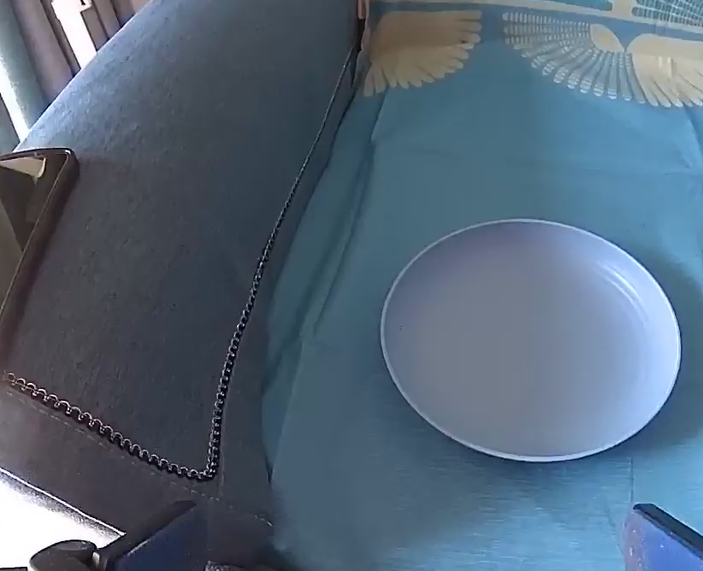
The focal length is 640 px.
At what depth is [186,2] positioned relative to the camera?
51.7 centimetres

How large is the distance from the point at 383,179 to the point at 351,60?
0.20 m

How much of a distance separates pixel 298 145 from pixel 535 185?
0.21 metres

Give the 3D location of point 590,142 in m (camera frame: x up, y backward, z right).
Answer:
(0.141, -0.566, 0.223)

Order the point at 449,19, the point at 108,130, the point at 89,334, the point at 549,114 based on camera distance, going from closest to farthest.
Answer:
the point at 89,334
the point at 108,130
the point at 549,114
the point at 449,19

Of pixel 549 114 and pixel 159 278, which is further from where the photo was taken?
pixel 549 114

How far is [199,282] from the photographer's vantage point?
1.224ft

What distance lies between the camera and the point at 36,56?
2.748ft

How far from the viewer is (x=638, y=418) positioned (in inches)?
14.20

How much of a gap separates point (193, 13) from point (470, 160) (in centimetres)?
27.8

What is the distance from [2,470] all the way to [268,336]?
225 millimetres

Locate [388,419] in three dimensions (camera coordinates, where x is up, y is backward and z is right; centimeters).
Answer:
(-8.4, -39.3, 2.3)

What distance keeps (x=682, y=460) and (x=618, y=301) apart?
0.415ft

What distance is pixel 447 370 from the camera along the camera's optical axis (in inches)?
16.23

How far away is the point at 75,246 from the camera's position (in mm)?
327

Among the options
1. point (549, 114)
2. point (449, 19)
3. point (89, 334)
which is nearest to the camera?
point (89, 334)

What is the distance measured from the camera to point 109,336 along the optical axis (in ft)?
1.02

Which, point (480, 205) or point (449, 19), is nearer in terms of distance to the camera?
point (480, 205)

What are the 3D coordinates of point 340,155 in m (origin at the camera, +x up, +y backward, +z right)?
(0.124, -0.598, -0.011)

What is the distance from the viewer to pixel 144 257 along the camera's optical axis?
34.4 centimetres

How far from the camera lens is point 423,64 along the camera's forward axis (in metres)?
0.69

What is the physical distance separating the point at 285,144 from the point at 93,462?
11.99 inches

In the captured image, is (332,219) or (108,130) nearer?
(108,130)
